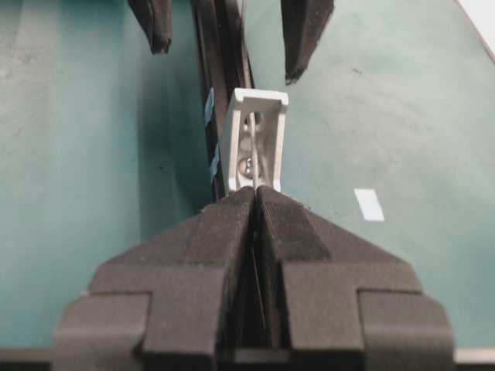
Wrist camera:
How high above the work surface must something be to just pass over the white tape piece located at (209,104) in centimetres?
3.4cm
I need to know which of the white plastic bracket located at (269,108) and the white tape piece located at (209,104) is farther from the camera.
the white tape piece
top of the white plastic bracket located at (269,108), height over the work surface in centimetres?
6.3cm
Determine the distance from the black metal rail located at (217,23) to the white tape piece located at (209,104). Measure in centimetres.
5.4cm
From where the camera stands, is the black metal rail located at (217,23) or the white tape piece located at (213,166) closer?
the white tape piece
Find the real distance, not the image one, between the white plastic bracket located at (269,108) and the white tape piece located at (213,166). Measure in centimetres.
3.5cm
